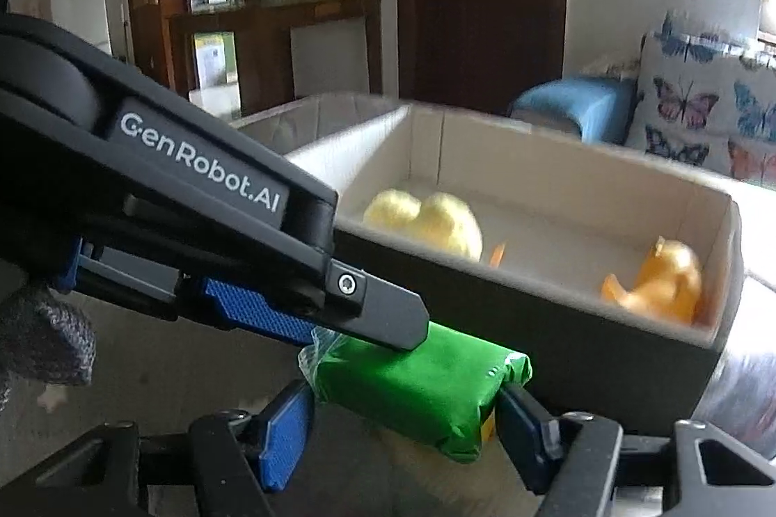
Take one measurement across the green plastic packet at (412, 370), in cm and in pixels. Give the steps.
True size ≈ 3.2 cm
Edge pixels: (387, 427), (434, 323)
Apparent size = √((434 - 387)² + (427 - 323)²) = 114 px
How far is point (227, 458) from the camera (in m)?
0.076
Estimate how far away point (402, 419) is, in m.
0.132
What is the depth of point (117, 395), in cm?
25.2
